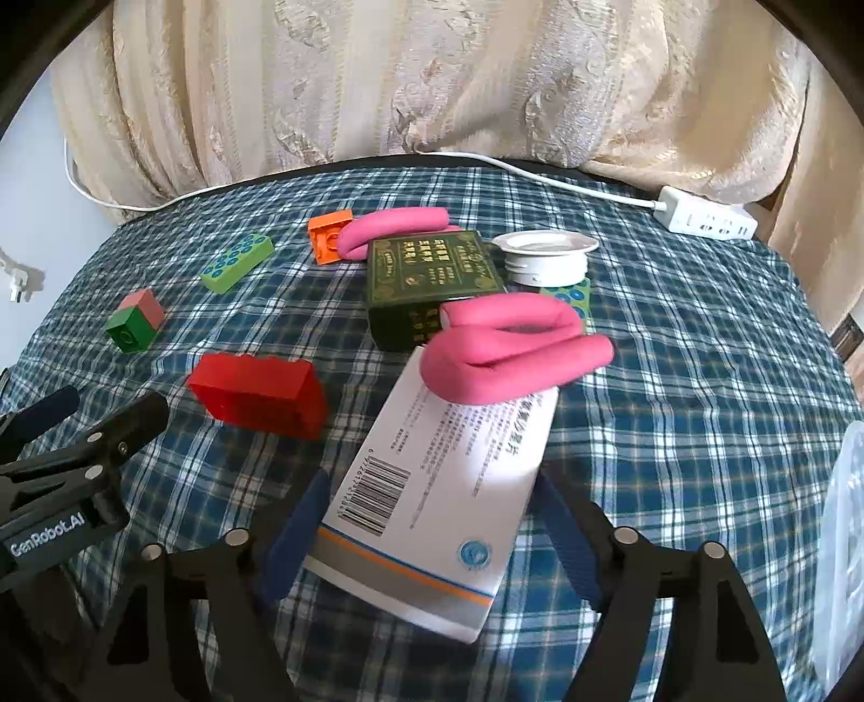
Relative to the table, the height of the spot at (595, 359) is three centimetres.
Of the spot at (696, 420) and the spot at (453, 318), the spot at (453, 318) is higher.
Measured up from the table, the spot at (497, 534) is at two centimetres.
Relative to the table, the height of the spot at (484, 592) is two centimetres.
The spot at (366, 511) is two centimetres above the table.
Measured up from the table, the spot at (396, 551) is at two centimetres.
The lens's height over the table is thirteen centimetres.
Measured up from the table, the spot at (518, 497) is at two centimetres.
